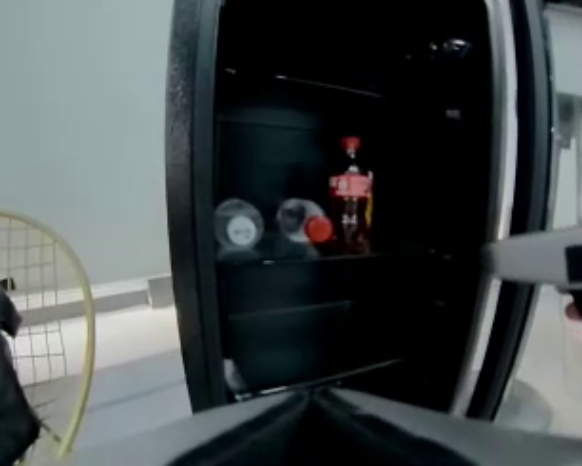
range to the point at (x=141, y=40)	681mm
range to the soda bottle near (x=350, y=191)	433mm
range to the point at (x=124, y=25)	644mm
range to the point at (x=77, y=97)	618mm
